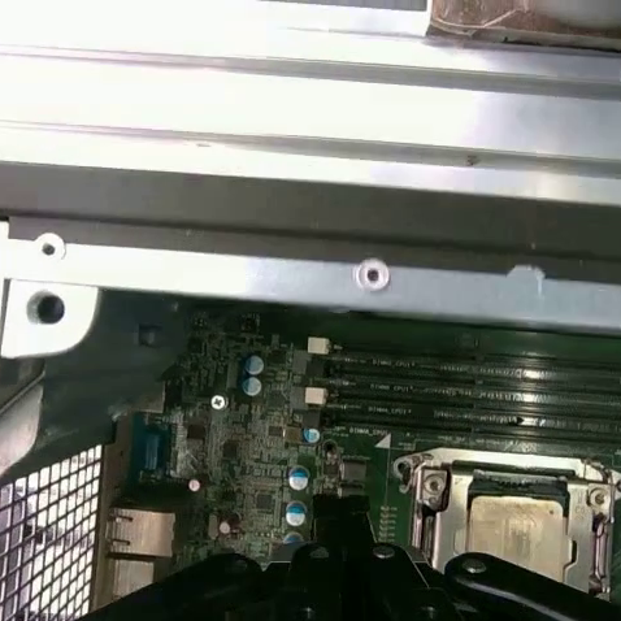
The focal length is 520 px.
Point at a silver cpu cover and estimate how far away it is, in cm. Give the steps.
Location: (537, 512)
Edges: (414, 499), (609, 530)
Apparent size = √((609 - 414)² + (530 - 499)²) = 197 px
True size ≈ 8.2 cm
Depth = focal length × true size / apparent size = 520 × 8.2 / 197 = 21.6 cm
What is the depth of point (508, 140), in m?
0.255
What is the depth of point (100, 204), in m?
0.078
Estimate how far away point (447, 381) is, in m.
0.221
